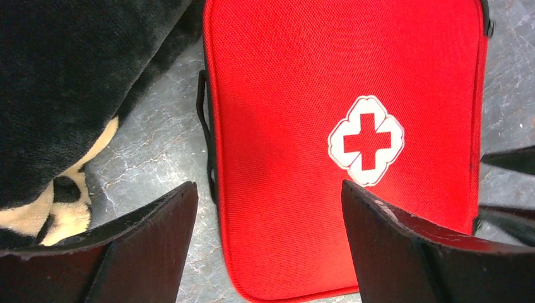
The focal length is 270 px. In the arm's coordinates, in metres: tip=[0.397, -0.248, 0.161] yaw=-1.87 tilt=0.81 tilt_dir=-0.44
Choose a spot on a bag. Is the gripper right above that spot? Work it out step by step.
Bag: pixel (342, 78)
Going straight down, the gripper lands at: (259, 173)
Error right in the picture ≈ 0.062 m
Error up in the picture ≈ 0.067 m
Picture right, in the arm's axes = (cos(yaw), sin(yaw)) = (cos(-1.87), sin(-1.87)) = (-0.295, -0.956)
Picture up, in the arm's axes = (-sin(yaw), cos(yaw)) = (0.956, -0.295)
Move = error right × picture right + error up × picture up = 0.062 × (-0.295, -0.956) + 0.067 × (0.956, -0.295) = (0.046, -0.079) m
Target = tip + move = (0.397, -0.248) + (0.046, -0.079) = (0.443, -0.327) m
Distance to move = √(0.046² + (-0.079)²) = 0.091 m
Lined up (within 0.02 m)? 0.091 ≥ 0.02, so no
